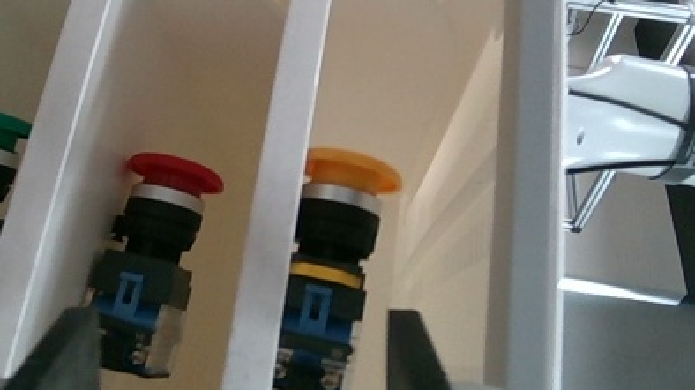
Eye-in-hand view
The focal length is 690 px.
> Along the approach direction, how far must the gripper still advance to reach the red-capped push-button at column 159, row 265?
8.2 centimetres
